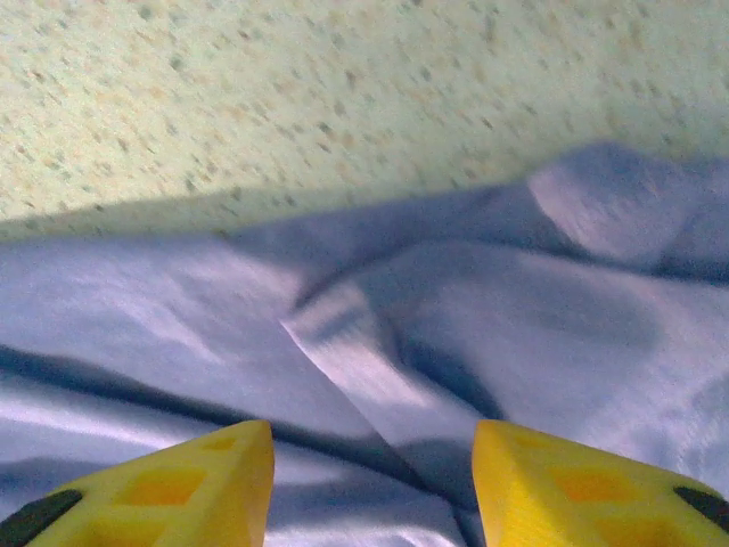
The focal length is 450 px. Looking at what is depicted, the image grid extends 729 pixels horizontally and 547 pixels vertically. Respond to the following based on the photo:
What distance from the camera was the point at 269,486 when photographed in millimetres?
91

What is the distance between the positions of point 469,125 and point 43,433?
0.573 ft

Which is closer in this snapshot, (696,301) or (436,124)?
(696,301)

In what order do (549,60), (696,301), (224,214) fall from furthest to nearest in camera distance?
(224,214) > (549,60) > (696,301)

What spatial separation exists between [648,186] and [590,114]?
0.034 metres

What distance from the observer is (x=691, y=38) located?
0.115 meters

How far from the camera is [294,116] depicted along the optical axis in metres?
0.134

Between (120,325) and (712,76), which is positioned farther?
(120,325)

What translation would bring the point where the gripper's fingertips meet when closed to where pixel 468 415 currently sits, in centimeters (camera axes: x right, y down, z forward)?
(2.7, 0.4, 3.1)

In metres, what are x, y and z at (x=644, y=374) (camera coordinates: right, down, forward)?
(0.071, 0.025, 0.113)

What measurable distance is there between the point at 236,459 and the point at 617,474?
6.0cm

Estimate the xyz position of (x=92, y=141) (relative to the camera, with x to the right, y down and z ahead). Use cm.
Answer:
(-9.0, -4.5, 14.5)

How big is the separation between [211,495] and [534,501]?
0.046 meters

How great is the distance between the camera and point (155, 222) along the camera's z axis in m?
0.147

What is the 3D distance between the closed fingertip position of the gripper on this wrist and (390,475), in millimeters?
55

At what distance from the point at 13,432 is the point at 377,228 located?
147 millimetres

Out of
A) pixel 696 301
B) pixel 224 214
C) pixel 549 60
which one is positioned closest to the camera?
pixel 696 301

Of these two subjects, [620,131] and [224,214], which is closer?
[620,131]

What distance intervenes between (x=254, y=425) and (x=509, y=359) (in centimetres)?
7.3

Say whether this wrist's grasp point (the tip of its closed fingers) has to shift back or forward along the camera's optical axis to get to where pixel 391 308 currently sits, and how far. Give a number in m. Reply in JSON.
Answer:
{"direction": "forward", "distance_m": 0.026}

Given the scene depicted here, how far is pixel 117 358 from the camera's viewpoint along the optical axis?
0.145 meters

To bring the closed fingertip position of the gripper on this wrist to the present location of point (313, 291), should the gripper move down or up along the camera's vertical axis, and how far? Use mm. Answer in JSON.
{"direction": "up", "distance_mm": 31}

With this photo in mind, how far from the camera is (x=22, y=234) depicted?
6.11 inches

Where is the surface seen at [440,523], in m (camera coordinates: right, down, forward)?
(0.020, 0.066, 0.118)

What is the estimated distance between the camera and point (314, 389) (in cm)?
14.2

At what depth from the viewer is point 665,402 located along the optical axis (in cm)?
11.7

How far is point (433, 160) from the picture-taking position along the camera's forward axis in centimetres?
13.1
